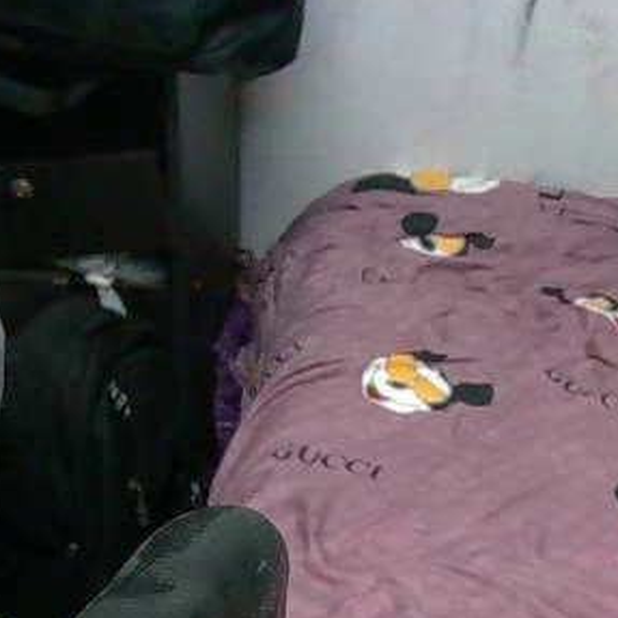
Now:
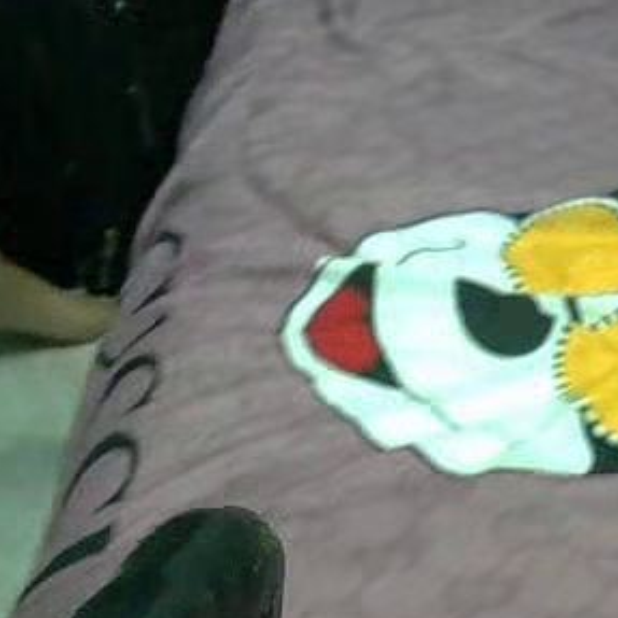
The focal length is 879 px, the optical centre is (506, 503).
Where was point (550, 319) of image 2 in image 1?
out of view
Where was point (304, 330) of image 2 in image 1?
out of view
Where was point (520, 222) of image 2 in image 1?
out of view
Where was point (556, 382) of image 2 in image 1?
out of view
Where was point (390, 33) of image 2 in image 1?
[355, 550]
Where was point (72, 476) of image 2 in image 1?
out of view
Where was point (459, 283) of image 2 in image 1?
out of view
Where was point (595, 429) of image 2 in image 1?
out of view
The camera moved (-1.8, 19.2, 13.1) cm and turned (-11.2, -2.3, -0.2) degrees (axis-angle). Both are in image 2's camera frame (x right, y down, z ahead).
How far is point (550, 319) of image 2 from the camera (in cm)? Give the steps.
Match in image 1: out of view, so can't triangulate
Depth by eye ~ 32.1 cm
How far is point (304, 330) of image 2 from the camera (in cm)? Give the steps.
Match in image 1: out of view, so can't triangulate
Depth by eye ~ 30.8 cm
